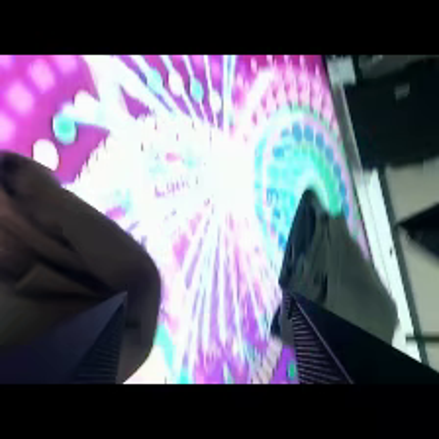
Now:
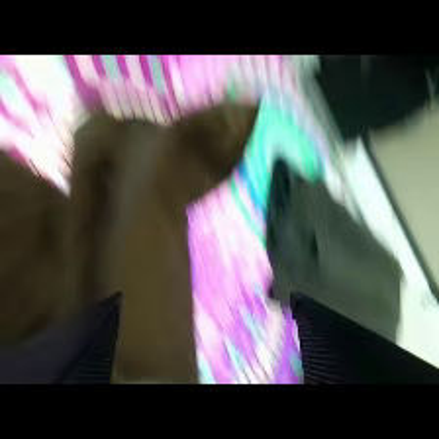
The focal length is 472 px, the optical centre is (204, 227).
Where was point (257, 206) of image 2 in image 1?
[277, 237]
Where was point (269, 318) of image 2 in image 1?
[269, 346]
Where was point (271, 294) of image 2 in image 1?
[273, 324]
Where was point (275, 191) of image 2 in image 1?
[296, 223]
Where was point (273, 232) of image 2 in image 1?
[286, 264]
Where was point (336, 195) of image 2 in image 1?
[350, 233]
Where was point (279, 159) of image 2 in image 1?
[305, 192]
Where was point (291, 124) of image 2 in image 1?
[322, 157]
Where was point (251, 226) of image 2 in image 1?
[268, 255]
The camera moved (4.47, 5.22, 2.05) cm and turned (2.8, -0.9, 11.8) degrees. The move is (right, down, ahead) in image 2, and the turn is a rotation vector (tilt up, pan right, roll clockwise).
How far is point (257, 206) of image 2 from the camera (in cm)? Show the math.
Same point in image 1: (277, 237)
Lens distortion: small
Corrected for the turn = (277, 237) rotated by (-2.8, 0.9, -11.8) degrees = (288, 244)
Parallax in y = 244 - 206 = 38 px
Pixels from centre = 244 - 227 = 17 px
Depth = (focal length * move down - pixels from centre * move ahead) / parallax = (472 * 5.22 - 17 * 2.05) / 38 = (2463.84 - 34.85) / 38 = 2428.99 / 38 = 63.9 cm
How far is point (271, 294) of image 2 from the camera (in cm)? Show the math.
Same point in image 1: (273, 324)
Lens distortion: small
Corrected for the turn = (273, 324) rotated by (-2.8, 0.9, -11.8) degrees = (302, 331)
Parallax in y = 331 - 294 = 37 px
Pixels from centre = 331 - 227 = 104 px
Depth = (focal length * move down - pixels from centre * move ahead) / parallax = (472 * 5.22 - 104 * 2.05) / 37 = (2463.84 - 213.2) / 37 = 2250.64 / 37 = 60.8 cm
